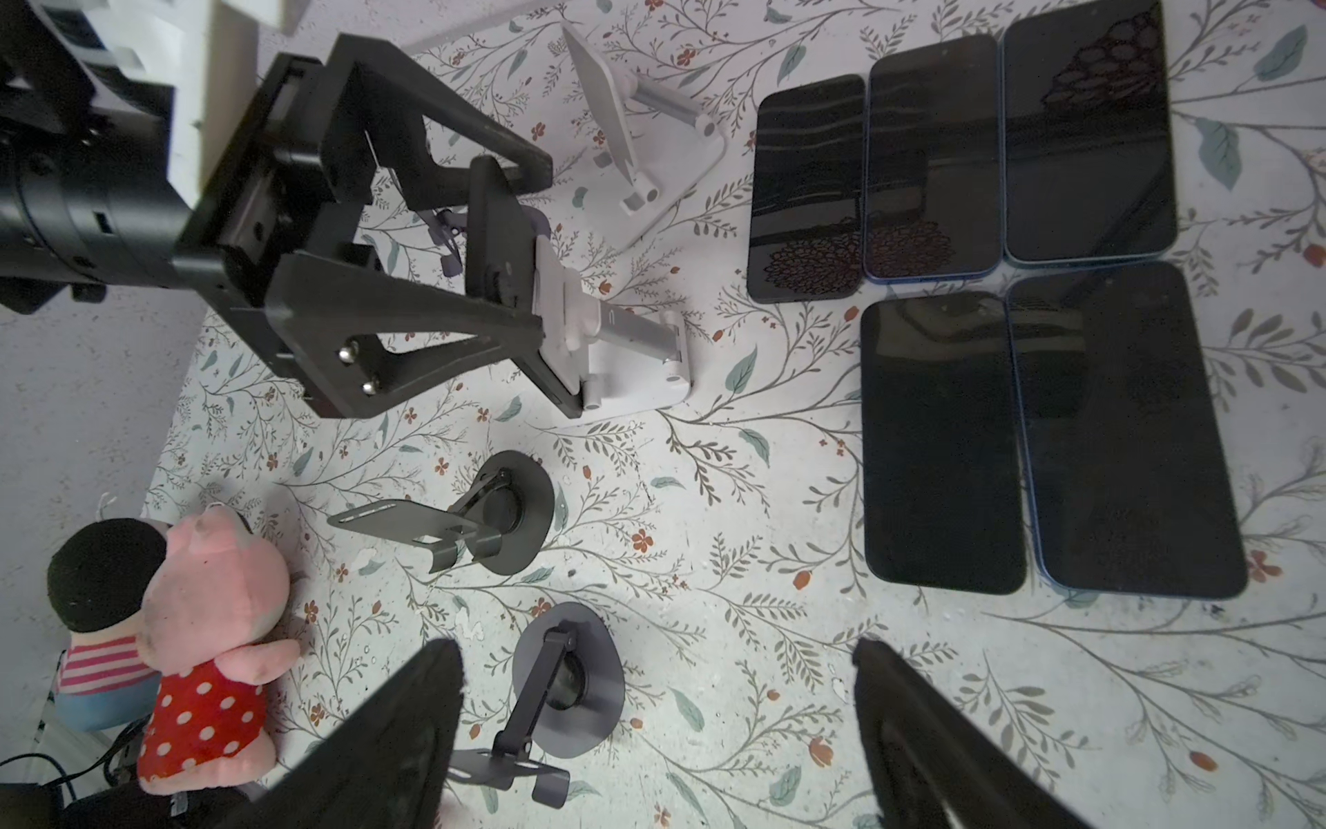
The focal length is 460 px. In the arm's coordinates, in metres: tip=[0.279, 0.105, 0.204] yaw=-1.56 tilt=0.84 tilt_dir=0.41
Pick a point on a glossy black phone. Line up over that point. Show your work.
Glossy black phone: at (941, 485)
Spot straight below the gripper: (790, 588)
Offset right in the image: about 0.083 m
Offset up in the image: about 0.049 m
Image right, in the arm's axes = (cos(yaw), sin(yaw)) = (cos(-1.56), sin(-1.56)) = (0.011, -1.000)
Image up, in the arm's axes = (-sin(yaw), cos(yaw)) = (1.000, 0.011)
Move = offset right * image right + offset up * image up = 0.083 * (0.011, -1.000) + 0.049 * (1.000, 0.011) = (0.050, -0.082) m
New position = tip + move = (0.279, 0.105) + (0.050, -0.082) = (0.329, 0.023) m
Length of the move = sqrt(0.050^2 + (-0.082)^2) = 0.096 m
Already lined up (within 0.02 m)? 0.096 >= 0.02, so no
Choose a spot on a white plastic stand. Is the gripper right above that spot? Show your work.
White plastic stand: at (656, 162)
Spot straight below the gripper: (790, 588)
Offset right in the image: about -0.074 m
Offset up in the image: about 0.290 m
Image right, in the arm's axes = (cos(yaw), sin(yaw)) = (cos(-1.56), sin(-1.56)) = (0.011, -1.000)
Image up, in the arm's axes = (-sin(yaw), cos(yaw)) = (1.000, 0.011)
Move = offset right * image right + offset up * image up = -0.074 * (0.011, -1.000) + 0.290 * (1.000, 0.011) = (0.289, 0.077) m
New position = tip + move = (0.279, 0.105) + (0.289, 0.077) = (0.568, 0.182) m
Length of the move = sqrt(0.289^2 + 0.077^2) = 0.299 m
Lined up (within 0.02 m)? 0.299 >= 0.02, so no
